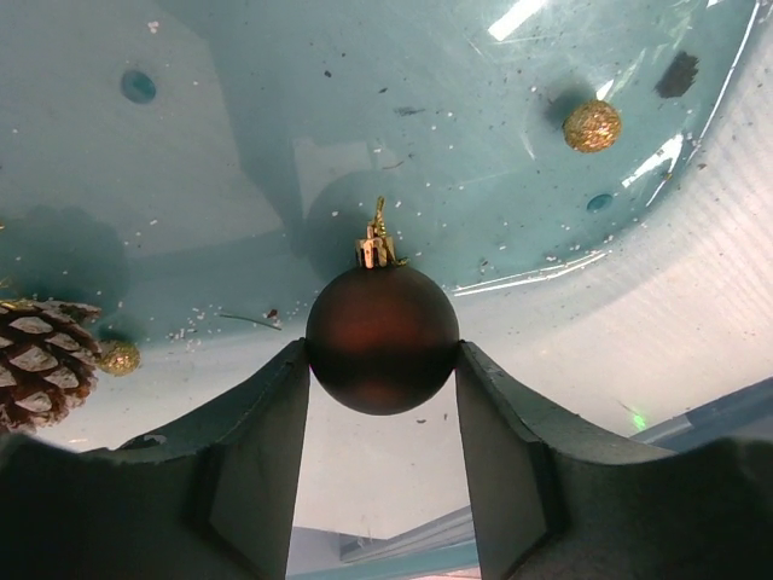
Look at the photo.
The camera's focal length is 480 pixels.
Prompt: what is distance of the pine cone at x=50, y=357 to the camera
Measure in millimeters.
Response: 137 millimeters from the camera.

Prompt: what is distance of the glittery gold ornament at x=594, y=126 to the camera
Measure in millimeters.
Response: 117 millimeters from the camera.

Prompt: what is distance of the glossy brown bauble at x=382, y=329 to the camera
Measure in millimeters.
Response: 127 millimeters from the camera.

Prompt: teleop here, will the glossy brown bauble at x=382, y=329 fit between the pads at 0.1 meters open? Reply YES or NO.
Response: YES

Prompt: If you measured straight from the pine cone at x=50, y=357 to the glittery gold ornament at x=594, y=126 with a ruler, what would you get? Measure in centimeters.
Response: Approximately 16.3 centimeters.

